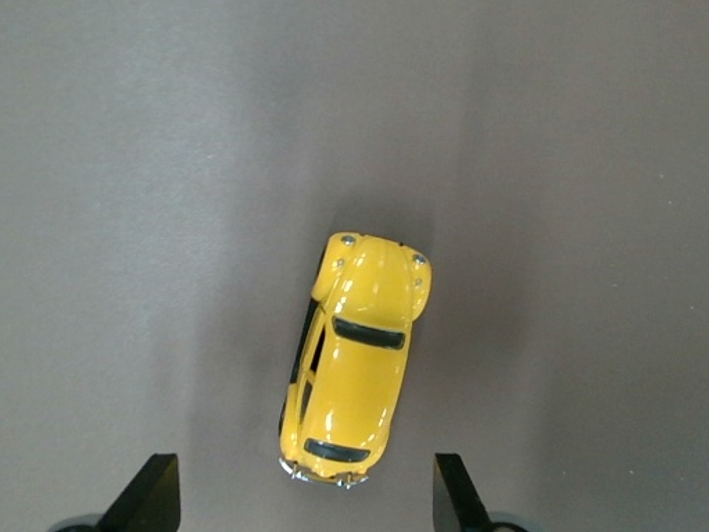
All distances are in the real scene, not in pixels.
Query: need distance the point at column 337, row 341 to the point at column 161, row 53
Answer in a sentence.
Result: That's roughly 13.7 cm.
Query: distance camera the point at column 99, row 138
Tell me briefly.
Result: 21.7 cm.
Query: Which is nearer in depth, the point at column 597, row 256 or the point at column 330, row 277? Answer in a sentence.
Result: That would be the point at column 330, row 277.
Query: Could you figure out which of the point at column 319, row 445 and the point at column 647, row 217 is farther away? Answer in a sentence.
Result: I'd go with the point at column 647, row 217.
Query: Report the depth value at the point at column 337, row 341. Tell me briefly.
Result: Close to 20.7 cm.
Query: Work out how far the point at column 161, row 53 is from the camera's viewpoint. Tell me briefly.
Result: Roughly 21.8 cm from the viewpoint.
